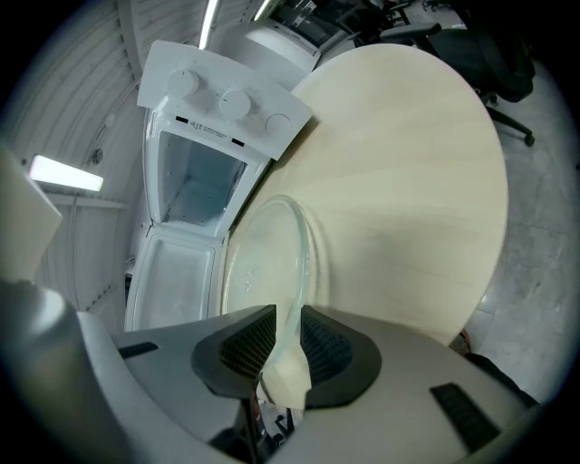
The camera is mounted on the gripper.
> Please report the distance between the lens and the spot at (x=379, y=257). Report lengths in inches.
3.1 inches.
> depth of the spot at (x=405, y=290)
Report lengths in inches.
2.4 inches.
> What's the range from the camera to the spot at (x=399, y=300)? Report lengths in inches.
2.4 inches.
> Could you estimate how far the spot at (x=189, y=281) is from the camera? Report lengths in inches.
12.9 inches.
> How far back from the lens is the spot at (x=180, y=316)? Report lengths in inches.
10.8 inches.
> what is distance between the spot at (x=246, y=139) and the spot at (x=373, y=154)
Report lengths in inches.
6.8 inches.
> Need the camera-distance difference: the spot at (x=246, y=139) minus the spot at (x=373, y=154). Report lengths in inches.
3.1 inches.
